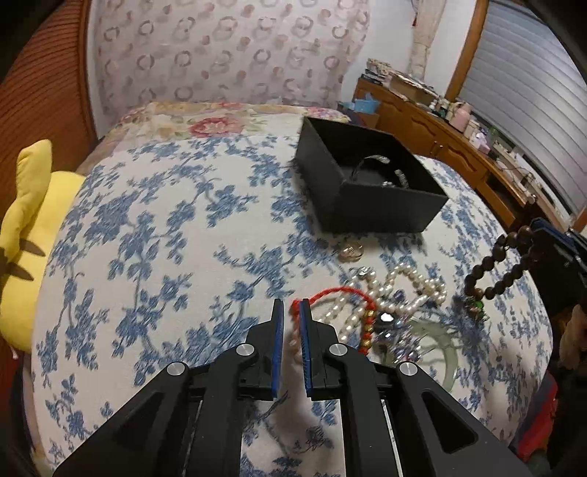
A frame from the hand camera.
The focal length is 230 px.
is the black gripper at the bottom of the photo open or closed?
it's open, with a gap between its two fingers.
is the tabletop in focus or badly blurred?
mostly in focus
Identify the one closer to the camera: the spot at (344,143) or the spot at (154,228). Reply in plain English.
The closer one is the spot at (154,228).
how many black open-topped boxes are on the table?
one
